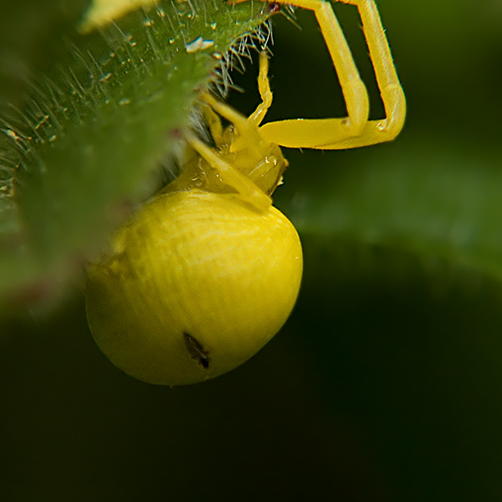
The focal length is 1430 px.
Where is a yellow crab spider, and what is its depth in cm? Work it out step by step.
Pixel: (228, 220)
Edge pixels: (130, 375), (371, 1)
Size in the image = √((371 − 130)² + (375 − 1)²) = 445 px
Physical size ≈ 1.1 cm
Depth = focal length × physical size ÷ size in the image = 1430 × 1.1 ÷ 445 = 3.5 cm
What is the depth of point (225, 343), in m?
0.04
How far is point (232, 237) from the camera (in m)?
0.04
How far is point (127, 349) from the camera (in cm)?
3.6
